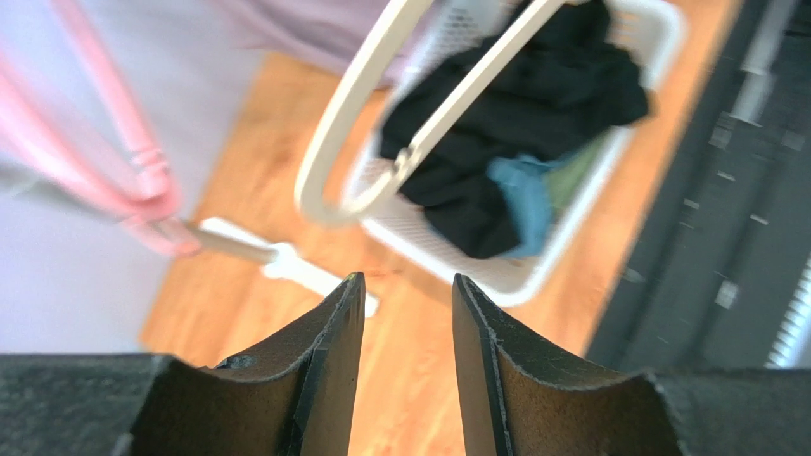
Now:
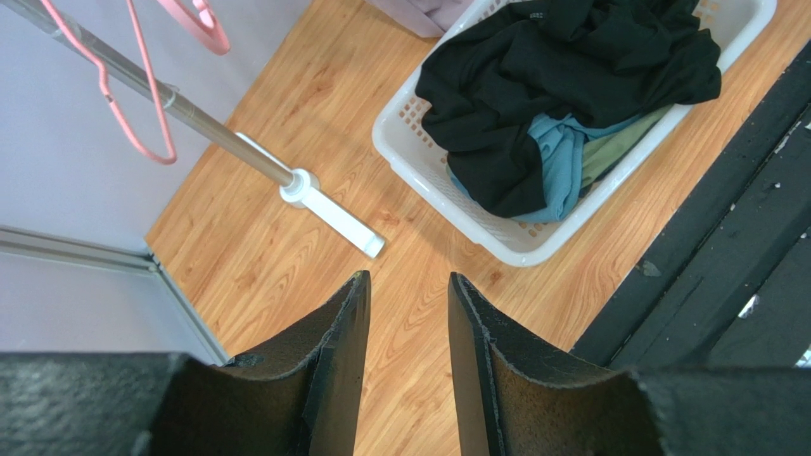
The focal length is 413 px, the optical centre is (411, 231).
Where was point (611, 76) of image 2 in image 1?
[554, 114]
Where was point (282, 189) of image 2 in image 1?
[265, 266]
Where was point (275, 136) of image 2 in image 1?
[250, 213]
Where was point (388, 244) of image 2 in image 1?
[381, 300]
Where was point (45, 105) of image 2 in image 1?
[14, 238]
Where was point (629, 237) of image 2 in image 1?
[606, 250]
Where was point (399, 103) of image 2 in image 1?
[363, 168]
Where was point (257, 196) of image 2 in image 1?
[241, 278]
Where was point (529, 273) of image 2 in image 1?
hidden
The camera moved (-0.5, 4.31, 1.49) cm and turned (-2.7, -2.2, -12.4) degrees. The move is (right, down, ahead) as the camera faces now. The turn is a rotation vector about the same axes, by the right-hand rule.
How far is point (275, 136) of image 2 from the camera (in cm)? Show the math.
Same point in image 1: (250, 213)
Lens distortion: small
With the camera's turn undone = (250, 213) rotated by (2.7, 2.2, 12.4) degrees = (277, 162)
Disparity in y = 162 - 136 = 26 px
Pixels from centre = 162 - 231 = -69 px
Depth = (focal length · move down - pixels from centre · move ahead) / disparity = (413 · 4.31 - (-69) · 1.49) / 26 = (1780.03 - (-102.81)) / 26 = 1882.84 / 26 = 72.4 cm
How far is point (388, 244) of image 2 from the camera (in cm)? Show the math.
Same point in image 1: (381, 300)
Lens distortion: small
With the camera's turn undone = (381, 300) rotated by (2.7, 2.2, 12.4) degrees = (385, 274)
Disparity in y = 274 - 244 = 30 px
Pixels from centre = 274 - 231 = 43 px
Depth = (focal length · move down - pixels from centre · move ahead) / disparity = (413 · 4.31 - 43 · 1.49) / 30 = (1780.03 - 64.07) / 30 = 1715.96 / 30 = 57.2 cm
